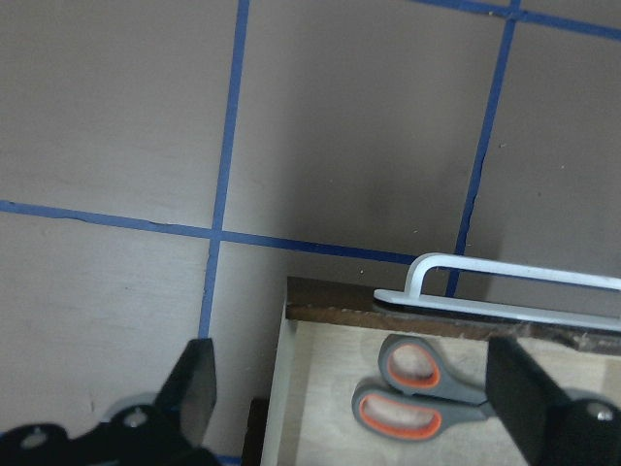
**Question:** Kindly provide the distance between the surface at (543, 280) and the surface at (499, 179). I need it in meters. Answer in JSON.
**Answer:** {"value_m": 0.165}

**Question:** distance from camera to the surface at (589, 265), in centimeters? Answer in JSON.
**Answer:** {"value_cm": 46.2}

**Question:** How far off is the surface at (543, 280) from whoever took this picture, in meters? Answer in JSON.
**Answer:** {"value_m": 0.300}

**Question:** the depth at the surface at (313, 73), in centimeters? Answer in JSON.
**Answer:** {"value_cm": 41.2}

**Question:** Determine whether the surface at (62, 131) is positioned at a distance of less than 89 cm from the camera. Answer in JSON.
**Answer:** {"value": true}

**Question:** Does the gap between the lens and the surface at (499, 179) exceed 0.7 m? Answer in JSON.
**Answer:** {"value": false}

